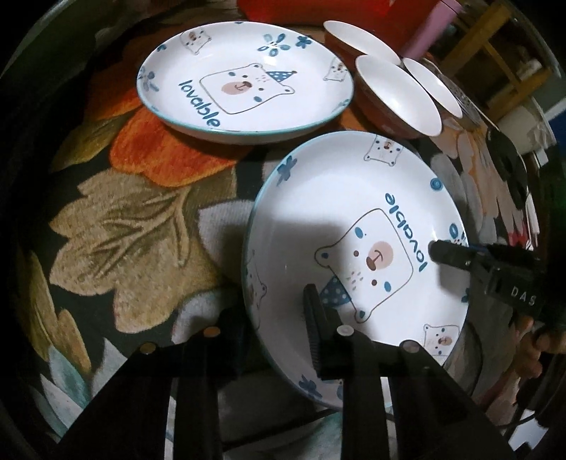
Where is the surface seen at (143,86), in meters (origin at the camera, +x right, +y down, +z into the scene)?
(-0.103, -0.111, 0.109)

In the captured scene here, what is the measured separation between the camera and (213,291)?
0.413 feet

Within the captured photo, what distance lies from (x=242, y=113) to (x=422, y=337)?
229mm

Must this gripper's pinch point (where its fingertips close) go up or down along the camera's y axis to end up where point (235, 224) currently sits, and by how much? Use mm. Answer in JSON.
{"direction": "up", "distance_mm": 42}

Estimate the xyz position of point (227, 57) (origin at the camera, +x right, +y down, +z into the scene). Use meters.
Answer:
(-0.056, -0.183, 0.163)

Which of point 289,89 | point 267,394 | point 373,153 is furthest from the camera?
point 289,89

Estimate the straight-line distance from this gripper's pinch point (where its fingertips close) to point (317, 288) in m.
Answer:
0.022

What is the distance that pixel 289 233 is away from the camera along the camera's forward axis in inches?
5.16

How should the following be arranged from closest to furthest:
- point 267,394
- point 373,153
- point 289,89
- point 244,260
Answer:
point 244,260 → point 267,394 → point 373,153 → point 289,89

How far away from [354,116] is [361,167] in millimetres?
85

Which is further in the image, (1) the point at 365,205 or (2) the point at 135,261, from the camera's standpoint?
(1) the point at 365,205

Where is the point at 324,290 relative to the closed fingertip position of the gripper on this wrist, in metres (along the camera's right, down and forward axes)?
(0.027, -0.001, 0.001)

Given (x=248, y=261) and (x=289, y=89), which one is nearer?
(x=248, y=261)

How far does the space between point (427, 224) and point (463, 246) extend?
4.1 centimetres

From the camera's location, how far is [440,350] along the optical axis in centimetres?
11.9

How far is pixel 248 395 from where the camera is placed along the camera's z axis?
11.3 centimetres

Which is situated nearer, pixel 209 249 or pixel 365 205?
pixel 209 249

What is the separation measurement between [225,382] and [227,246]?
89 millimetres

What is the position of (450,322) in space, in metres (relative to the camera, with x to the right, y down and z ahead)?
(0.138, 0.071, 0.128)

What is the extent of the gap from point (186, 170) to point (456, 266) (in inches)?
8.50

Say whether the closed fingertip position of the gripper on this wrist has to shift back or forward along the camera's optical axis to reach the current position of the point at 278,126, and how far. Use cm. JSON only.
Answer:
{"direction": "forward", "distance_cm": 2.3}

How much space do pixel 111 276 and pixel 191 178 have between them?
88 mm

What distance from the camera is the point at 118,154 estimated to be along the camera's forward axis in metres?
0.128

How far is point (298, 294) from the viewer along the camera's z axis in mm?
126

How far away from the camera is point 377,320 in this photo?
0.450 ft

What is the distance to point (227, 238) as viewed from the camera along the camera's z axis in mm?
136

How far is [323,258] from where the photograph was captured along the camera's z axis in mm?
136
